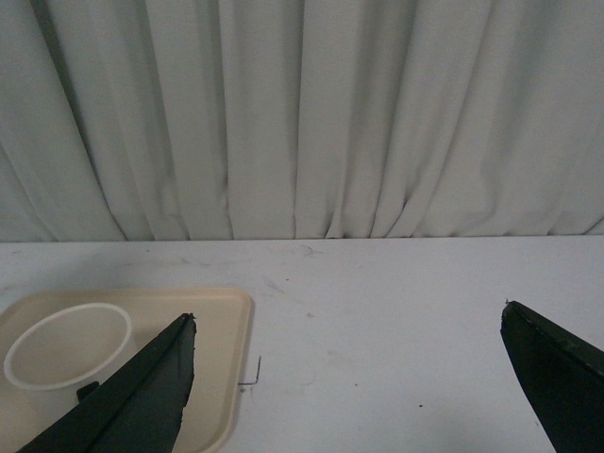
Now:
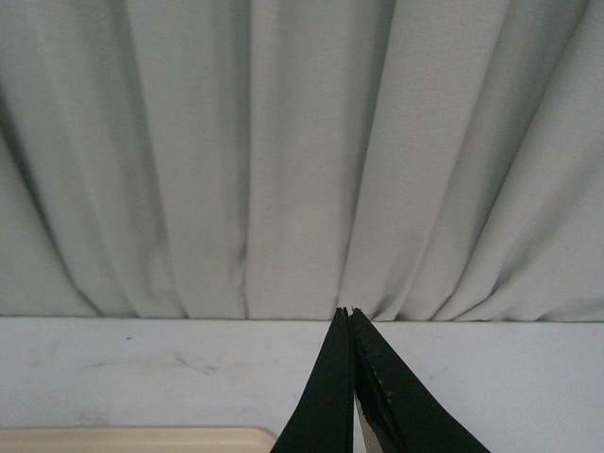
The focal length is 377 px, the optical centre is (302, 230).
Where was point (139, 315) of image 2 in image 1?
[154, 238]
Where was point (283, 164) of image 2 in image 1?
[246, 113]
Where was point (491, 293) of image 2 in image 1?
[402, 209]
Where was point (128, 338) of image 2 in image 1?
[148, 251]
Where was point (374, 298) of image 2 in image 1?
[319, 215]
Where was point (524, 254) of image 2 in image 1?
[417, 174]
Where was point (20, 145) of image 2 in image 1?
[79, 108]
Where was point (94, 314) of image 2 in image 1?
[122, 238]
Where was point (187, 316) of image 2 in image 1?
[189, 237]
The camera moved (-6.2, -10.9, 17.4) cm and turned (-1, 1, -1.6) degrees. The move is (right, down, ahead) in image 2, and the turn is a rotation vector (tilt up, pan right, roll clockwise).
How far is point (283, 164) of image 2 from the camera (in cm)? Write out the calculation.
Same point in image 1: (246, 113)
Lens distortion: small
Corrected for the turn = (246, 113) rotated by (1, -1, 1.6) degrees = (242, 104)
Parallax in y = 104 - 164 = -60 px
Pixels from centre = 104 - 230 = -126 px
Depth = (focal length × move down - pixels from centre × move ahead) / parallax = (377 × (-10.9) - (-126) × 17.4) / (-60) = (-4109.3 - (-2192.4)) / (-60) = -1916.9 / (-60) = 31.9 cm
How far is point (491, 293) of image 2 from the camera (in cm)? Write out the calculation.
Same point in image 1: (402, 209)
Lens distortion: small
Corrected for the turn = (402, 209) rotated by (1, -1, 1.6) degrees = (396, 205)
Parallax in x = 396 - 491 = -95 px
Pixels from centre = 396 - 302 = 94 px
Depth = (focal length × move right - pixels from centre × move ahead) / parallax = (377 × (-6.2) - 94 × 17.4) / (-95) = (-2337.4 - 1635.6) / (-95) = -3973 / (-95) = 41.8 cm
